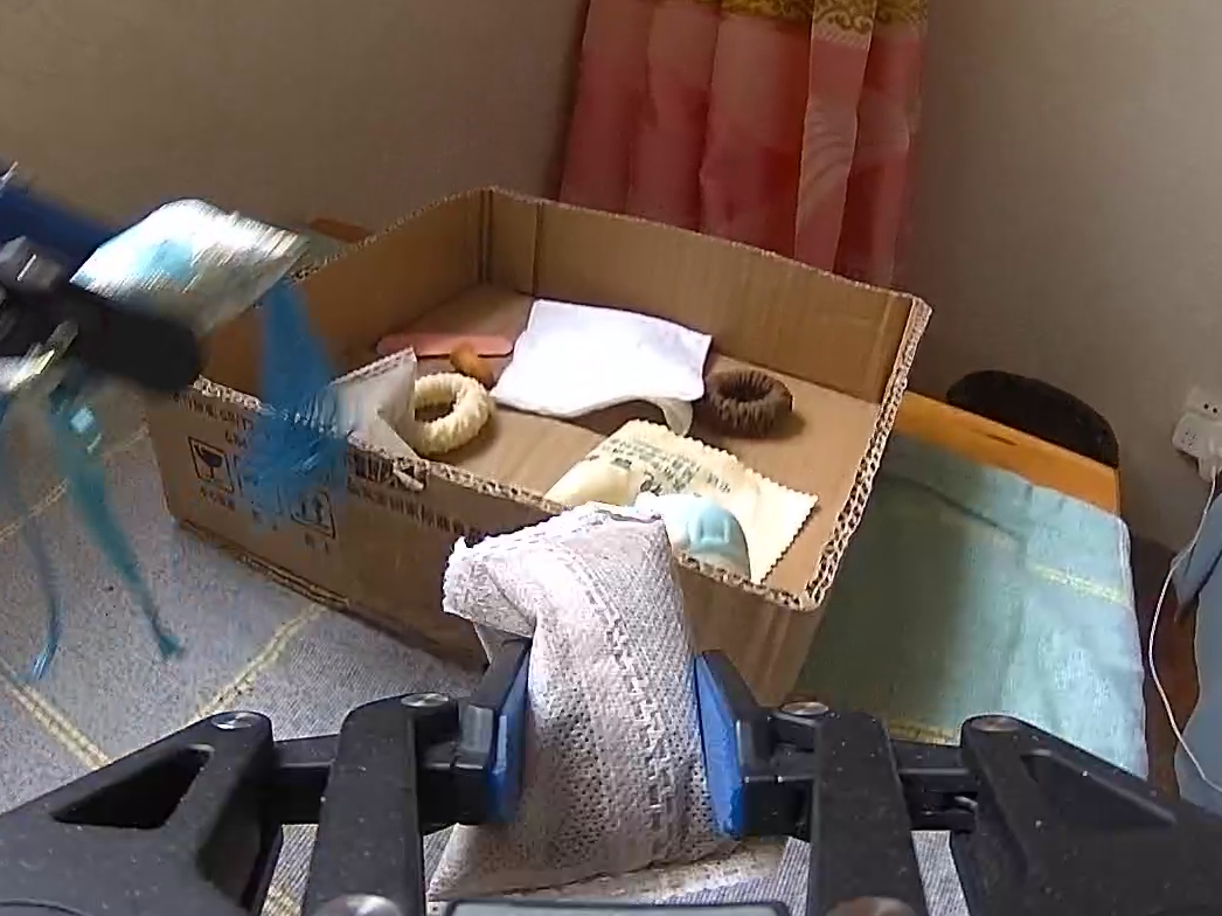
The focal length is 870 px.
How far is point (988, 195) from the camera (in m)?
1.080
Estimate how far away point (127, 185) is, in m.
0.436
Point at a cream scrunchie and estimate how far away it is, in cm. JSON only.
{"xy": [467, 404], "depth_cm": 35.6}
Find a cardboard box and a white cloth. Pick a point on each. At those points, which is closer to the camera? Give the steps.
Cardboard box: pixel (467, 266), depth ~ 47.7 cm
White cloth: pixel (577, 362), depth ~ 41.1 cm
Comparison: 41.1 < 47.7
Answer: white cloth
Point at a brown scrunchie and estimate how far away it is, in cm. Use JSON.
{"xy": [747, 404], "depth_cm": 38.7}
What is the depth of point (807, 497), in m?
0.346
